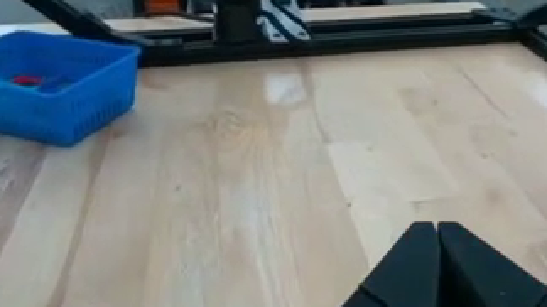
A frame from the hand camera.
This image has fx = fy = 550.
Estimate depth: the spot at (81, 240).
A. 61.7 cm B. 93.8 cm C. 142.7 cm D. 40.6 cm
D
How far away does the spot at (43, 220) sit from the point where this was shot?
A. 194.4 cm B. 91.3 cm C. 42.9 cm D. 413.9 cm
C
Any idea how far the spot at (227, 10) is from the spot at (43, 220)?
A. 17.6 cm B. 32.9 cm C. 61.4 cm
B
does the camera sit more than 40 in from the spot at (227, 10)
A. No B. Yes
A
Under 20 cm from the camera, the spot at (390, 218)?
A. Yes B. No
B
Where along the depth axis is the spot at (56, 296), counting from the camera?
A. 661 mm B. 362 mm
B
